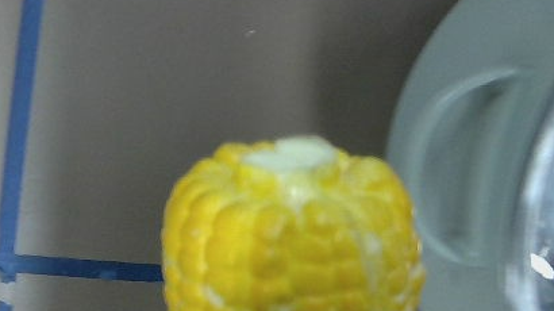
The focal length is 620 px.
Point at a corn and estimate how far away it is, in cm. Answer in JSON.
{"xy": [292, 267], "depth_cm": 10.2}
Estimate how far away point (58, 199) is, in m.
0.337
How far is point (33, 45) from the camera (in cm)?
32.5
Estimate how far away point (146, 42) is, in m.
0.333
